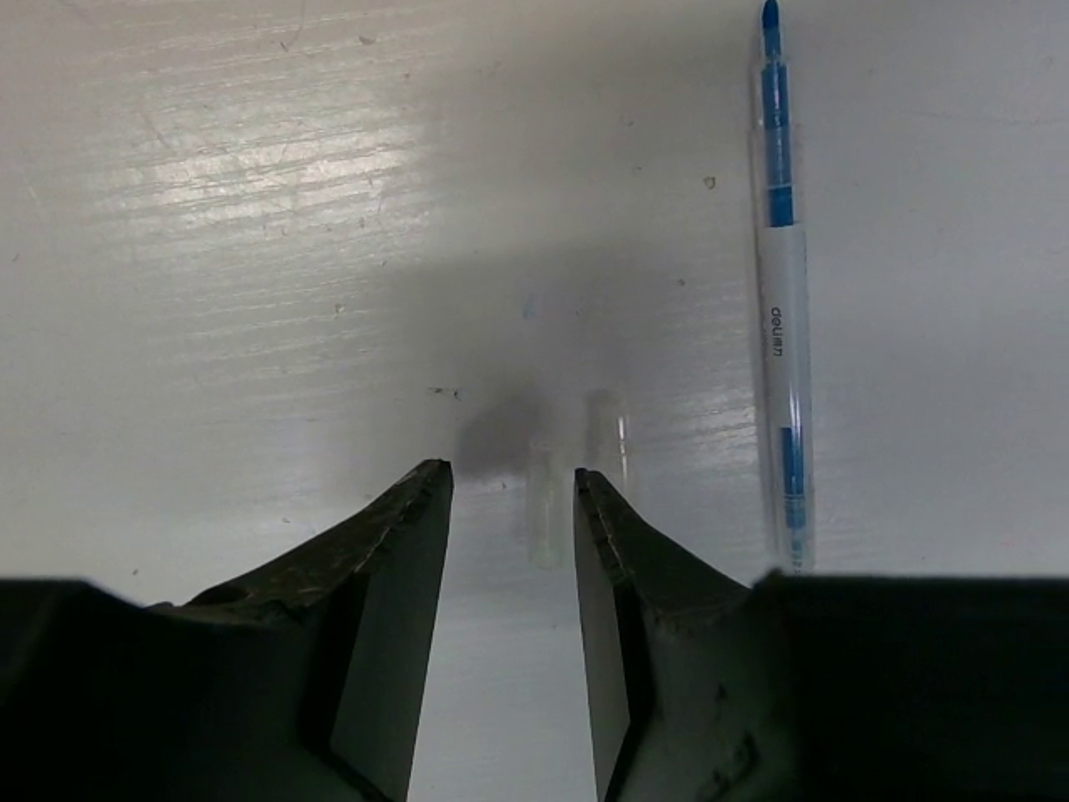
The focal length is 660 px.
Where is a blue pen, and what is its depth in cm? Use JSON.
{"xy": [780, 234], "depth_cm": 14.6}
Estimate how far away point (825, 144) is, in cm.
14.4
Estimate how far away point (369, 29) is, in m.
0.131
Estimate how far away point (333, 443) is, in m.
0.161
